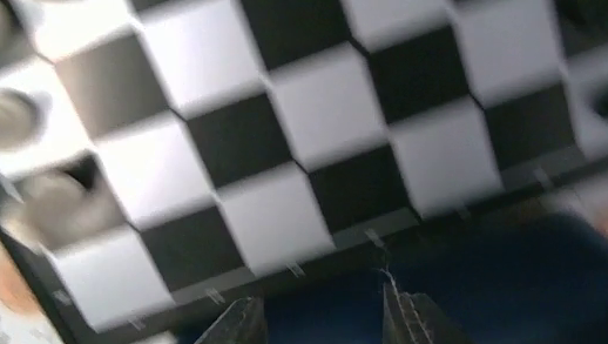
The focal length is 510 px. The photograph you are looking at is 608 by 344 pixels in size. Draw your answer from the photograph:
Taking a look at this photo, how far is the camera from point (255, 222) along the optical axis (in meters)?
0.182

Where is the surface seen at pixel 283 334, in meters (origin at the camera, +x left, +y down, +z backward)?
(0.007, 0.056, -0.178)

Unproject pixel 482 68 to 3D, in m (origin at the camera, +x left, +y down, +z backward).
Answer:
(-0.060, -0.035, -0.166)

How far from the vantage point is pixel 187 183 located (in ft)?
0.579

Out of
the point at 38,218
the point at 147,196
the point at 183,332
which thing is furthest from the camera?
the point at 183,332

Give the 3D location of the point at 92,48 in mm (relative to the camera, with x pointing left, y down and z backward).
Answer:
(67, -39, -160)

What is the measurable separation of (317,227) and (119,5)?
0.099 metres

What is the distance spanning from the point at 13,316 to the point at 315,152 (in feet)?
0.471

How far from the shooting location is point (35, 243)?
0.155 m

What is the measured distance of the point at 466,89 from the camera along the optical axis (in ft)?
0.551

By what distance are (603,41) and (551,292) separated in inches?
3.38

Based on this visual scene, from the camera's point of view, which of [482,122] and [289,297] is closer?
[482,122]

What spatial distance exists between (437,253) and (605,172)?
68 millimetres

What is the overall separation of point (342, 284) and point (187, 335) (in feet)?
0.210

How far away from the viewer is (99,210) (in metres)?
0.179

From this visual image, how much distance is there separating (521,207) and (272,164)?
0.093 metres

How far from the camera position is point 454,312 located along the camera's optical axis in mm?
163

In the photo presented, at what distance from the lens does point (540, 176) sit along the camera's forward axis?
0.589ft

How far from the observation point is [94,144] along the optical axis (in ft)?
0.561

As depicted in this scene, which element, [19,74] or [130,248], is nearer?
[19,74]

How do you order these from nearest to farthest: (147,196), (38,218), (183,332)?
1. (38,218)
2. (147,196)
3. (183,332)

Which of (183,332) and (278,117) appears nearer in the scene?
(278,117)

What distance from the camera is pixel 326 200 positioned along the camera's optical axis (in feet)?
0.591
